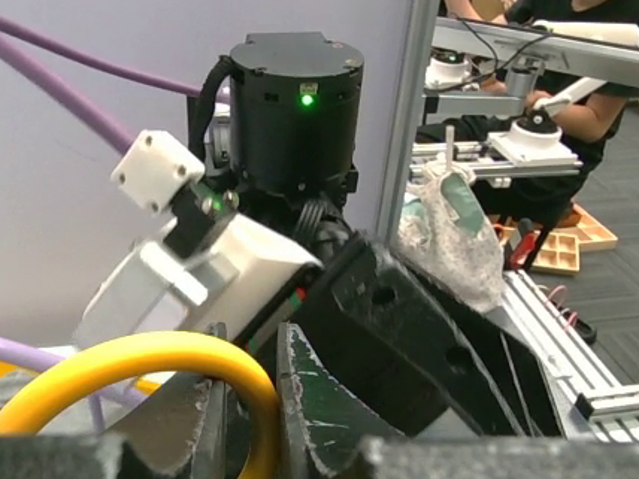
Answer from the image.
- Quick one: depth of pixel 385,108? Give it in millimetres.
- Around 796 millimetres
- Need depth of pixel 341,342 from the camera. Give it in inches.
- Around 7.9 inches
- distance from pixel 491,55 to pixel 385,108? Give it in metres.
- Around 0.219 metres
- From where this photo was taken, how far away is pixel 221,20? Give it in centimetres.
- Around 68.3 centimetres
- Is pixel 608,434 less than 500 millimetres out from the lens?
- Nope
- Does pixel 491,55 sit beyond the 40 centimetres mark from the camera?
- Yep
